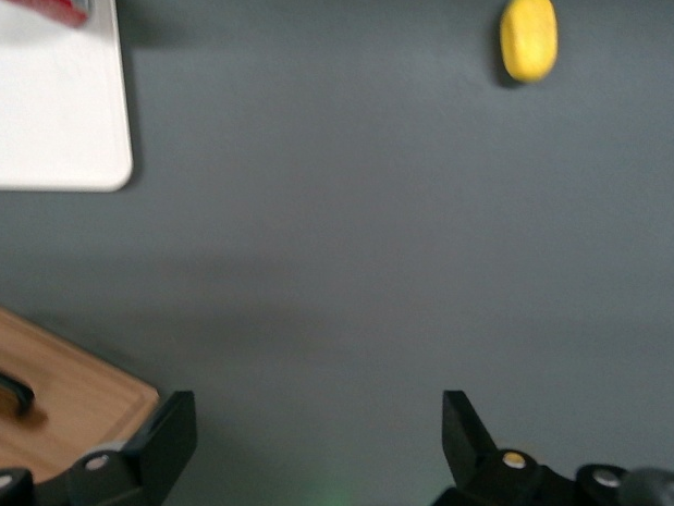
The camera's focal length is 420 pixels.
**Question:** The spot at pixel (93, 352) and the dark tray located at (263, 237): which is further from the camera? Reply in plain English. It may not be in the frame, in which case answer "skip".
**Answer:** skip

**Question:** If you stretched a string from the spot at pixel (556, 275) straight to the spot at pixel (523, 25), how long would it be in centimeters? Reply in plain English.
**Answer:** Somewhere around 29.0 cm.

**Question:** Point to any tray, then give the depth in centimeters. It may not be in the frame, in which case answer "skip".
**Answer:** (47, 114), 47.7 cm

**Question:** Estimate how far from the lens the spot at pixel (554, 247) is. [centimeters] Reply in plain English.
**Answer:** Estimated at 50.9 cm.

